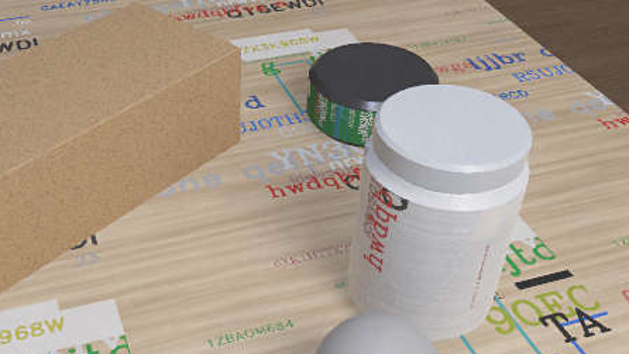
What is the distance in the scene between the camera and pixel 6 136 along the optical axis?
407 mm

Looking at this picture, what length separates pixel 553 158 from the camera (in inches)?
21.31

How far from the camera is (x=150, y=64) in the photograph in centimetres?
47.2

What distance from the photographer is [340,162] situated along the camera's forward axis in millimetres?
524

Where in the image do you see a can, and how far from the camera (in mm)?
[360,86], 531 mm

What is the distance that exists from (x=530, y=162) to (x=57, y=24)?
0.379 meters

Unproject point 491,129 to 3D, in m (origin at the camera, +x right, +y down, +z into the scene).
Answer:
(0.076, -0.021, 0.367)

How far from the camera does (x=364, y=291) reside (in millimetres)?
404

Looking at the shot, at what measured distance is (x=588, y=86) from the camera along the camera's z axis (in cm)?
61.6

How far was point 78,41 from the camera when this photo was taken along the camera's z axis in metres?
0.488

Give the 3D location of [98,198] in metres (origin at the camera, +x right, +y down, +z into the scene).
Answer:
(-0.119, 0.011, 0.444)

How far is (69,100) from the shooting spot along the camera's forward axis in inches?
17.18

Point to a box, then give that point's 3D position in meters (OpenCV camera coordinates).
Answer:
[54,143], at (-0.131, -0.017, 0.405)
